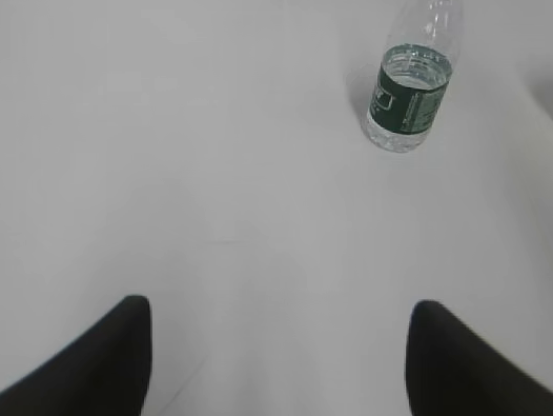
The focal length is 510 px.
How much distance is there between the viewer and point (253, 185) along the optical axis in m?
0.453

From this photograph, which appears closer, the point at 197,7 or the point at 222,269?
the point at 222,269

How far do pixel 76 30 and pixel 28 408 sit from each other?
23.33 inches

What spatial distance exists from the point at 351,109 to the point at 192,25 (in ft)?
0.731

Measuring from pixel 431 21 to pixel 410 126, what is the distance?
0.095 meters

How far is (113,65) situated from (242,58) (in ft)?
0.453

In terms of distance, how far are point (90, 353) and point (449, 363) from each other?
6.5 centimetres

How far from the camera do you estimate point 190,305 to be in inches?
15.02

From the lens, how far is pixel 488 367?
0.294 feet

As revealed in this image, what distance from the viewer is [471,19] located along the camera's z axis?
62.7 centimetres

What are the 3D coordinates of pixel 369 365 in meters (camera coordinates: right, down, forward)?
(0.064, 0.108, 0.359)

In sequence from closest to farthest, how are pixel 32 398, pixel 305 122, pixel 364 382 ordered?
1. pixel 32 398
2. pixel 364 382
3. pixel 305 122

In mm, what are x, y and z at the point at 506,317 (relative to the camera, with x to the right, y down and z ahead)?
(169, 80, 385)

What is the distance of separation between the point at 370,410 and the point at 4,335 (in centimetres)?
25.3

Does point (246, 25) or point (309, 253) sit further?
point (246, 25)

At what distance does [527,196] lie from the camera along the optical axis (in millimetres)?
457

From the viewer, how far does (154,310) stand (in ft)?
1.243

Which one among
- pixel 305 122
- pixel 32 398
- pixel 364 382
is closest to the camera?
pixel 32 398

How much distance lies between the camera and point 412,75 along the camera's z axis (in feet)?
1.332

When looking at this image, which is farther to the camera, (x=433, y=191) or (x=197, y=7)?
(x=197, y=7)

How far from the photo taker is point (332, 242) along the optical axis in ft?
1.375

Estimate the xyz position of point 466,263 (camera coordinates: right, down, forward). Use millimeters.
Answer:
(150, 44, 411)

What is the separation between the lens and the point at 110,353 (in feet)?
0.308
